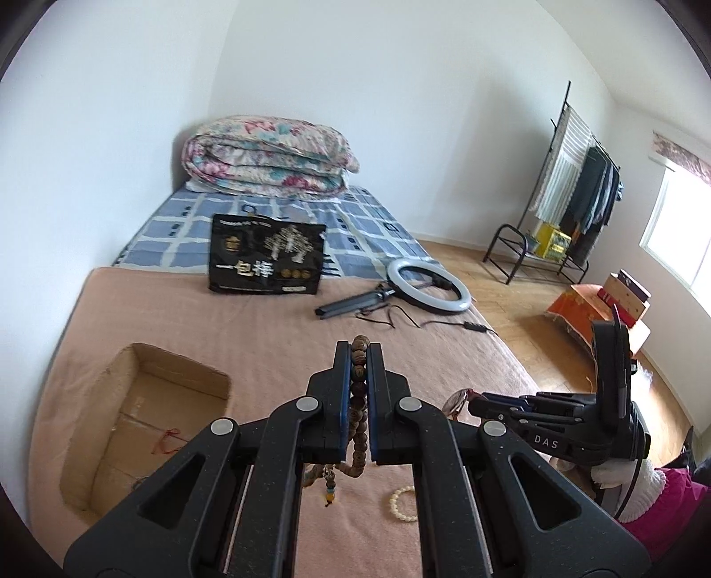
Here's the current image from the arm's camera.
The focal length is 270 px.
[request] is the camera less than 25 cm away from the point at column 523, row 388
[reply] No
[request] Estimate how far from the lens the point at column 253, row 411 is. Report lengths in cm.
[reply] 32.9 cm
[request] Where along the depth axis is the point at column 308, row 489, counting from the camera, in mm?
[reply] 257 mm
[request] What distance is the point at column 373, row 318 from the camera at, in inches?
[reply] 22.8 in
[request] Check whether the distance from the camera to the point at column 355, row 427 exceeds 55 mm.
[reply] Yes
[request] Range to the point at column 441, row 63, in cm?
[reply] 128.8 cm
